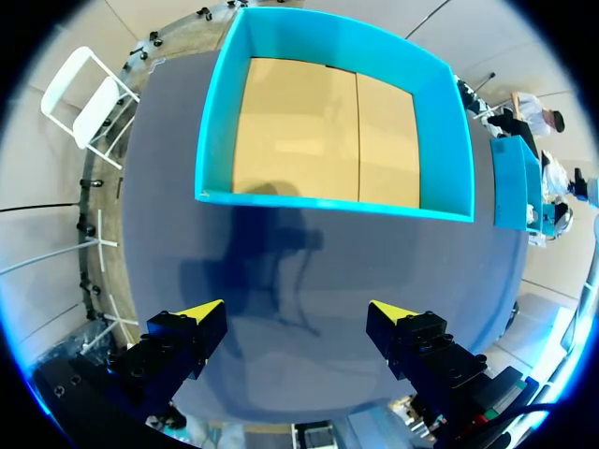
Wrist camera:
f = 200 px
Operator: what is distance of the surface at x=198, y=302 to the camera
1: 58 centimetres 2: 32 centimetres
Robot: 2
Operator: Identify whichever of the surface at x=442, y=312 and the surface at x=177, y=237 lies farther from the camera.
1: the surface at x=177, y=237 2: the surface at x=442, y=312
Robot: 2
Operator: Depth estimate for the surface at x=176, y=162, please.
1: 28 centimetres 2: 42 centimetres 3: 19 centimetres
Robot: 1
